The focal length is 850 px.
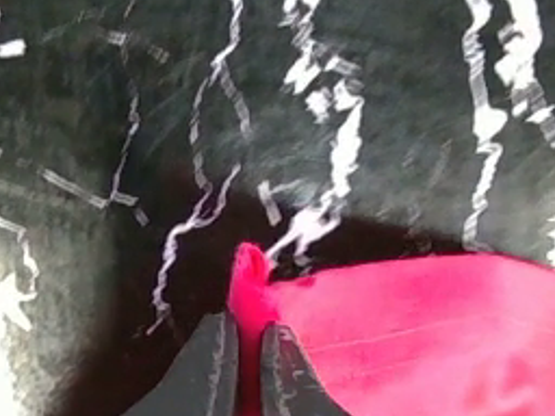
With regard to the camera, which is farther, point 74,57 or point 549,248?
point 549,248

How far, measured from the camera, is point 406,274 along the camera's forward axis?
9.03 inches

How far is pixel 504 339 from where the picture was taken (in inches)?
9.22

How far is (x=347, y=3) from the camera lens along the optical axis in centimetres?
21.8

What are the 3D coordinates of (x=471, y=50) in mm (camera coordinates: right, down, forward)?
(51, -42, 226)

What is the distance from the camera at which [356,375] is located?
0.228 m

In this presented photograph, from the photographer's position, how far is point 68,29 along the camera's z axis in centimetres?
20.6

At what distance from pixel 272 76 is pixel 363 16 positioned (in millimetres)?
28

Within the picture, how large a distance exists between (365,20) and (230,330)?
0.352 feet

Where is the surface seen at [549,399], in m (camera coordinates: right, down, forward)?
(0.078, 0.055, 0.240)

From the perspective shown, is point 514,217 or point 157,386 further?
point 514,217

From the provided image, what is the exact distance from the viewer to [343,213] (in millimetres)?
226

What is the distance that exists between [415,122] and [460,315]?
5.4 cm

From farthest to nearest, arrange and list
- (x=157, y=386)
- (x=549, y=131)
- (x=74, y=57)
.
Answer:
(x=549, y=131), (x=74, y=57), (x=157, y=386)

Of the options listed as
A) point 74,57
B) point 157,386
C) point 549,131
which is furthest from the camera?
point 549,131

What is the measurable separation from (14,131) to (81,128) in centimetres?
1.6

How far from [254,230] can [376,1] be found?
0.220 feet

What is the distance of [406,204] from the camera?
0.229 m

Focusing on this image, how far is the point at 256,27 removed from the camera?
0.703 feet

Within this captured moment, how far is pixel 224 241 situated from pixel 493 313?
77 millimetres

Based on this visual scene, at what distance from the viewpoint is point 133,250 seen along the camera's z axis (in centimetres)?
21.6

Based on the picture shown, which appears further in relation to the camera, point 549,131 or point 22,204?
point 549,131

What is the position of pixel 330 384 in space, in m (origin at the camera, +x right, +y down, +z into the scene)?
(0.007, 0.023, 0.108)
